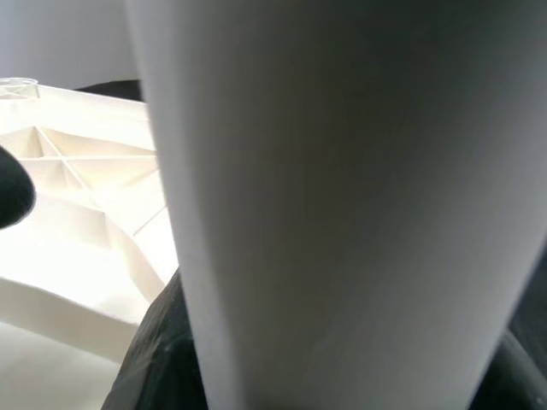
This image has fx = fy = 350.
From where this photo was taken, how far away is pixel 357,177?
Looks like 4.7 centimetres.
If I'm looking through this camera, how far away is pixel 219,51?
It's about 4.7 centimetres away.
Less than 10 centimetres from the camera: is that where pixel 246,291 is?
Yes
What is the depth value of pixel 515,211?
Depth: 5.5 centimetres.
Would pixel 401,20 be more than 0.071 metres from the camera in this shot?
No
